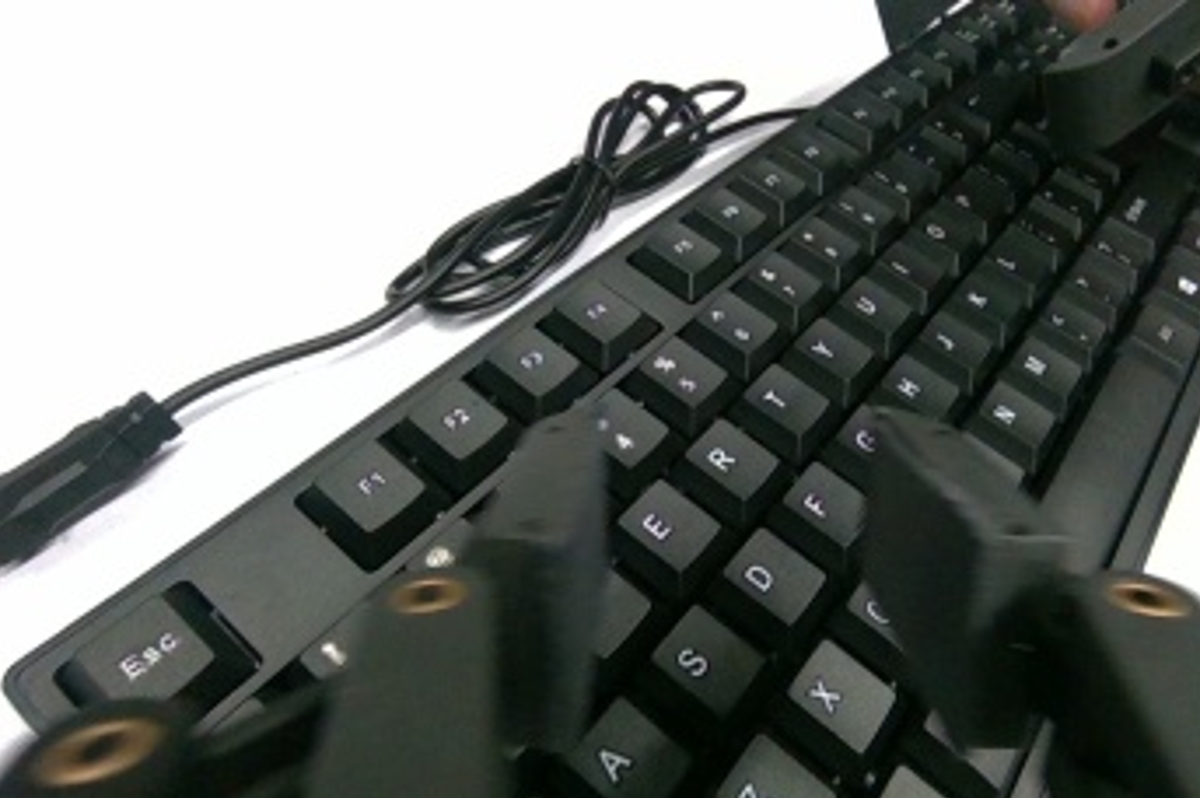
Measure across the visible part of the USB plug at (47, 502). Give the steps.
True span ~ 1.3 cm
Opposite edges: (23, 463), (61, 526)
Apparent span = sqrt((61 - 23)**2 + (526 - 463)**2) = 74 px
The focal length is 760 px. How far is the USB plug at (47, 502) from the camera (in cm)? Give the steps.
Distance = focal length * true span / apparent span = 760 * 1.3 / 74 = 13.4 cm
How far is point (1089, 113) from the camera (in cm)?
20.4
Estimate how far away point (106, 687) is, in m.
0.102
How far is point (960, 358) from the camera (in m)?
0.167
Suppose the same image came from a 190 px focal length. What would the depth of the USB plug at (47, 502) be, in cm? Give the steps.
Distance = focal length * true span / apparent span = 190 * 1.3 / 74 = 3.3 cm
